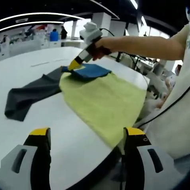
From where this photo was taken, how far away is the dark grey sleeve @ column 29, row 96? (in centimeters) approx. 21.0 cm
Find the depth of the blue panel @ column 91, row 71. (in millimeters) approx. 439 mm
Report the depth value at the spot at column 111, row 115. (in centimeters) approx. 23.7 cm
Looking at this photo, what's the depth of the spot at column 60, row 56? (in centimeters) approx. 62.0 cm
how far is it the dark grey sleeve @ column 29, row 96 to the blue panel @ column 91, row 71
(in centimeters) approx. 32.7 cm
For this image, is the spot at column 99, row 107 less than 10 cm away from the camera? no
